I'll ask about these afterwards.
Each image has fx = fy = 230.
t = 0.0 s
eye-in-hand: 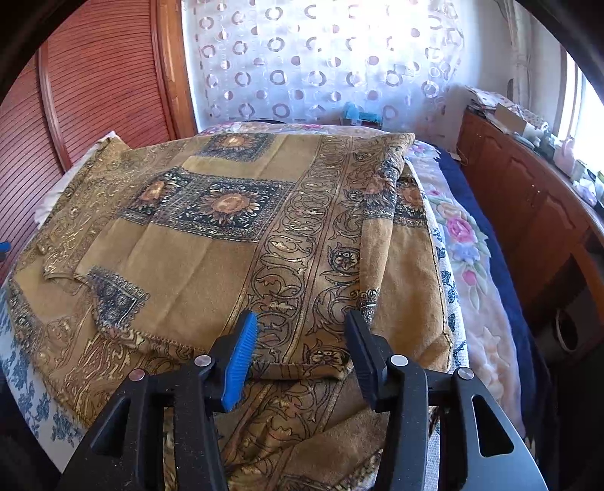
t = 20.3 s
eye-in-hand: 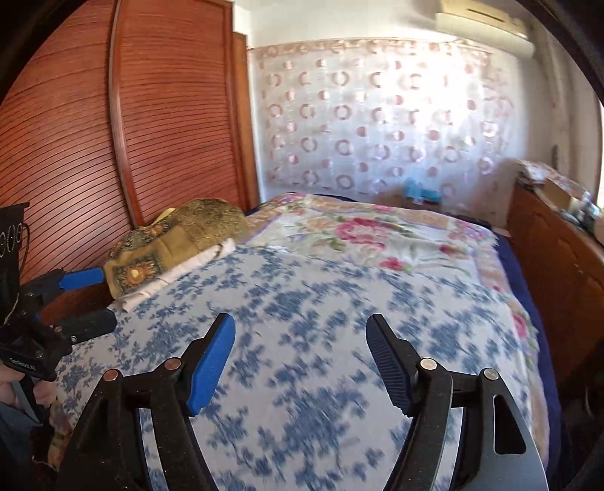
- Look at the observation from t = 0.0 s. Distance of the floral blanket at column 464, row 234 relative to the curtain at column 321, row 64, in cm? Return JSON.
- {"value_cm": 163.6}
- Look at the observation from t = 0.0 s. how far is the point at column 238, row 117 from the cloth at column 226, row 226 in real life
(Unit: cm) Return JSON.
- {"value_cm": 207.2}
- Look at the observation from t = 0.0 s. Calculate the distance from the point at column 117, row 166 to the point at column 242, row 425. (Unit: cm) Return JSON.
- {"value_cm": 46.3}
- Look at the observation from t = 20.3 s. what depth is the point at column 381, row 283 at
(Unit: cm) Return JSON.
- {"value_cm": 30.8}
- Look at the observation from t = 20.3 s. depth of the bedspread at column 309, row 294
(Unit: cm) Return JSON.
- {"value_cm": 30.1}
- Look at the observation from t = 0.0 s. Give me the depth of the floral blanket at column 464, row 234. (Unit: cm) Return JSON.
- {"value_cm": 55.9}
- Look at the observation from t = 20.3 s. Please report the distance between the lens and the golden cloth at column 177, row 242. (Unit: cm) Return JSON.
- {"value_cm": 34.7}
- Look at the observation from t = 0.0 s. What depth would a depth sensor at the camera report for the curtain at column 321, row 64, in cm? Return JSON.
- {"value_cm": 132.9}
